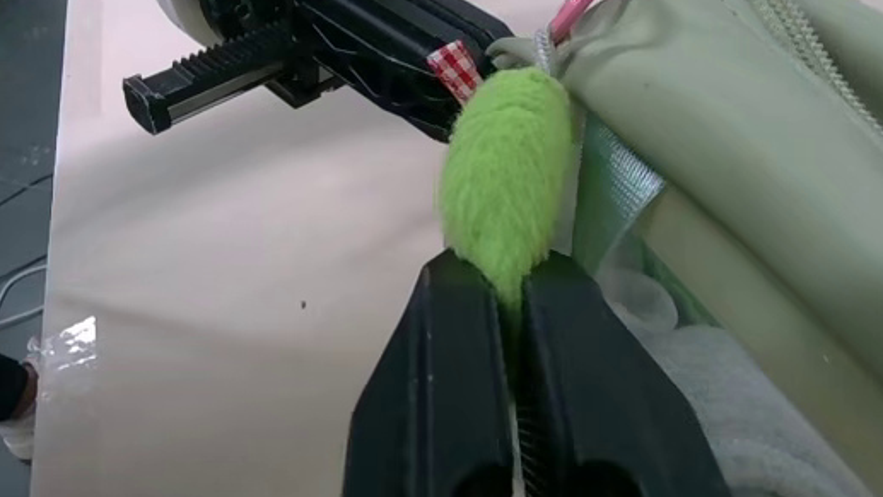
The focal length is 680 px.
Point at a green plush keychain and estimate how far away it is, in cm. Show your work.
Pixel: (508, 175)
Edge pixels: (442, 168), (565, 199)
Span in the image = sqrt((565 - 442)^2 + (199 - 168)^2) = 127 px
True span ≈ 1.7 cm
Depth = focal length * true span / span in the image = 680 * 1.7 / 127 = 9.1 cm
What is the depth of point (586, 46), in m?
0.118
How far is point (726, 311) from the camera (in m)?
0.107
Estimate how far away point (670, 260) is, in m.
0.112
